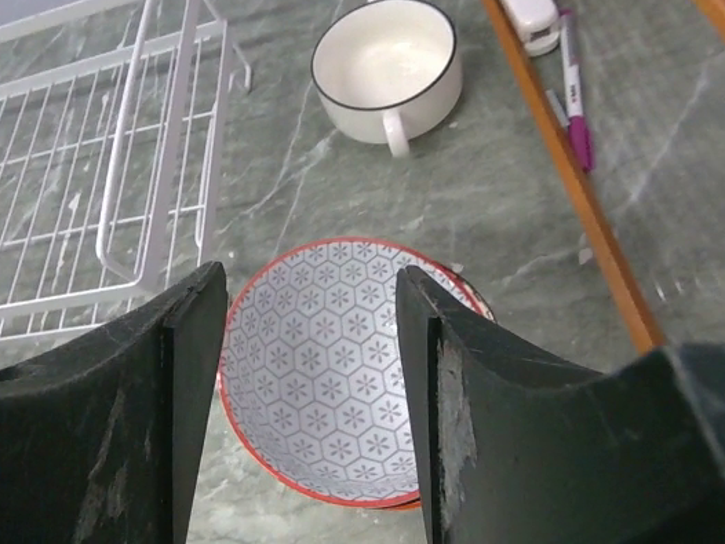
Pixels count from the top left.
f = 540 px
The axial distance from the jaws to the dish rack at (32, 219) is 22.0 cm.
To be in line with the patterned bowl at (313, 398), the fingertips should slide 0.5 cm left.
